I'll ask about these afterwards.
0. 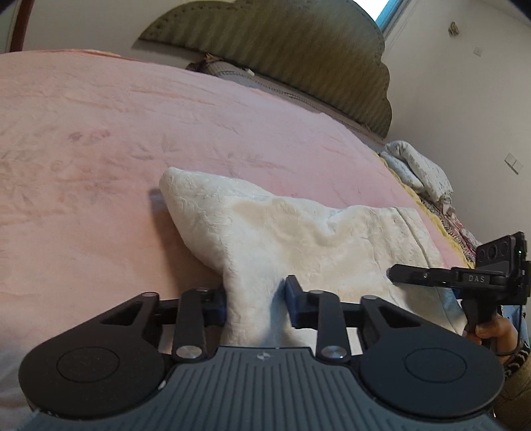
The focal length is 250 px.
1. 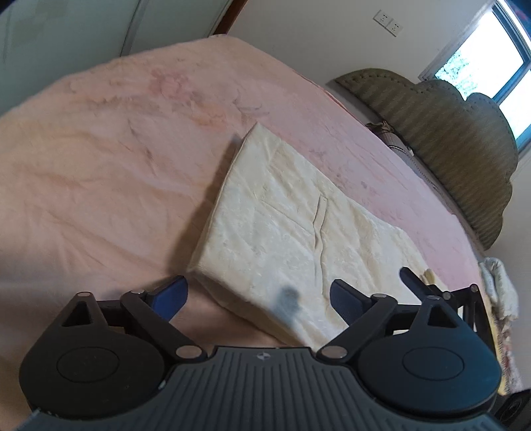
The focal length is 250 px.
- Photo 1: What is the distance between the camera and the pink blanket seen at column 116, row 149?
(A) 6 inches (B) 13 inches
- (A)
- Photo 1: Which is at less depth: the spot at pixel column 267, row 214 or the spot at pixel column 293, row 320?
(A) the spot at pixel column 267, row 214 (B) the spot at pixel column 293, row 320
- (B)
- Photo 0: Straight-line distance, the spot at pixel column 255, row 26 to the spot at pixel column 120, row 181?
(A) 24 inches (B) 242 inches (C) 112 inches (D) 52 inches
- (D)
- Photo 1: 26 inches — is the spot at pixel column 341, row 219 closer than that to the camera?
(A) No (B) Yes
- (B)
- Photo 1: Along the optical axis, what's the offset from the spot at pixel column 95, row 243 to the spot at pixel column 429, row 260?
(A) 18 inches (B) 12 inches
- (B)
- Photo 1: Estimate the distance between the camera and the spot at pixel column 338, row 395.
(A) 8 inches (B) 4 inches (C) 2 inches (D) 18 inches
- (C)
